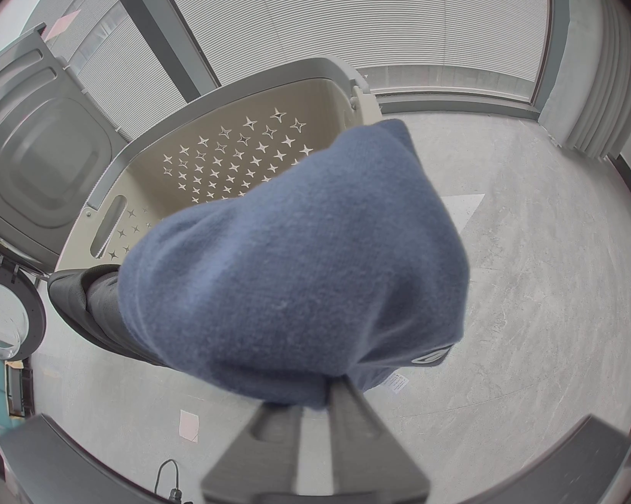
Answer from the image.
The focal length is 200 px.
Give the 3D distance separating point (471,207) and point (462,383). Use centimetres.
~39.9 centimetres
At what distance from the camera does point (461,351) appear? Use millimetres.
~293 millimetres
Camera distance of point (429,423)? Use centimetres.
~24.9 centimetres
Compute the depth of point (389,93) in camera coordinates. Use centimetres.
~65.9 centimetres
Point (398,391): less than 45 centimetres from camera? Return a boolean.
true
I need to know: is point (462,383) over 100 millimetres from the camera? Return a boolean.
true
